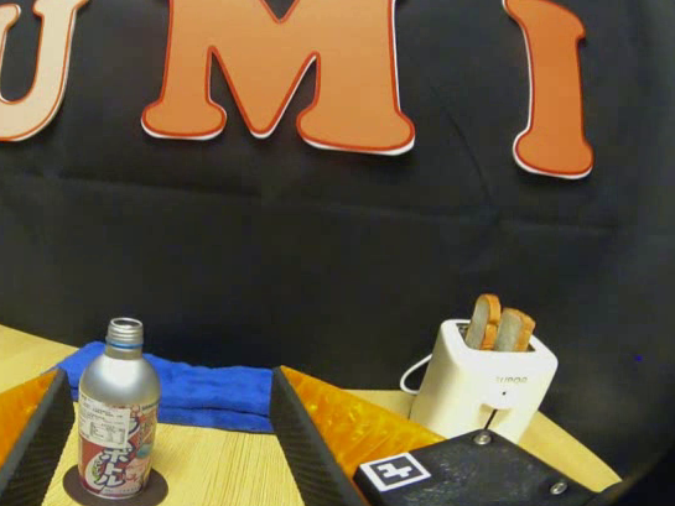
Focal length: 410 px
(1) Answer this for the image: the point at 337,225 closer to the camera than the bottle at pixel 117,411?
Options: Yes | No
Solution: No
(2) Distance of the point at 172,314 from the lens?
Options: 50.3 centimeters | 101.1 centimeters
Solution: 50.3 centimeters
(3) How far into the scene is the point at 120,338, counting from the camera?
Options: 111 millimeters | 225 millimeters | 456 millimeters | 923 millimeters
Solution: 225 millimeters
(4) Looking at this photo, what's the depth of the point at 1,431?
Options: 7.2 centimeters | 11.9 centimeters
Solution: 7.2 centimeters
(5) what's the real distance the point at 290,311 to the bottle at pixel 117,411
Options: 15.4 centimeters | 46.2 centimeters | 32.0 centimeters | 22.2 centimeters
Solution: 32.0 centimeters
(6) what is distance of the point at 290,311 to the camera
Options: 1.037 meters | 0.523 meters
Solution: 0.523 meters
